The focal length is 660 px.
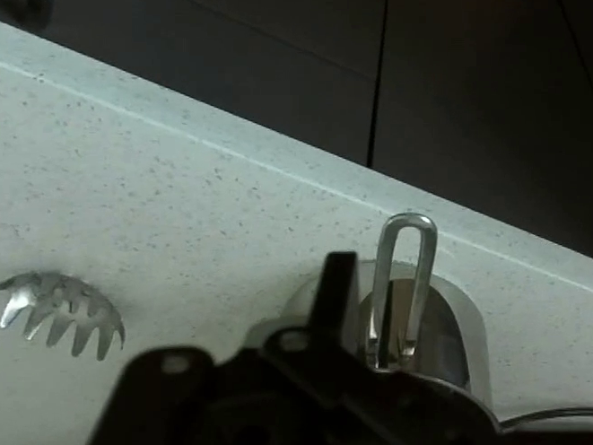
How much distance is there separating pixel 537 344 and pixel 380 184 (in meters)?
0.190

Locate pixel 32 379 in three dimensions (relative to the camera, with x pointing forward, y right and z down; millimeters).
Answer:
(629, -226, 138)

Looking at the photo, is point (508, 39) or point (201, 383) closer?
point (201, 383)

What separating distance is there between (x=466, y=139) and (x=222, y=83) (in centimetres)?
22.1

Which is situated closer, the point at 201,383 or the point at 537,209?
the point at 201,383

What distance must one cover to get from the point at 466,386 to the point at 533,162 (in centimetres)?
26.9

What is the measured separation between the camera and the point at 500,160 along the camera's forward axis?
0.572 metres

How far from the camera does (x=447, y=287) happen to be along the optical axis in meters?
0.466

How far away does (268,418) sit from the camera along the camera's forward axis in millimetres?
117

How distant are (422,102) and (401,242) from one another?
0.194 m

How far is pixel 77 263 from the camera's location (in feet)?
1.691

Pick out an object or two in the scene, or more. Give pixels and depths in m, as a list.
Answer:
- pasta fork [65,309]: 0.535 m
- pot [450,338]: 0.428 m

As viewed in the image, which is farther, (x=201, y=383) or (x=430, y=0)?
(x=430, y=0)

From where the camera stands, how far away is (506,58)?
0.737 metres

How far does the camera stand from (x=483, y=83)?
2.200 ft

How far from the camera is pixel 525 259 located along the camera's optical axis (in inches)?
17.85

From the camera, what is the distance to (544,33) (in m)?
0.836

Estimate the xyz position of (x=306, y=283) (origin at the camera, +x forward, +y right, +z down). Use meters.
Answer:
(0.483, 0.008, 0.044)
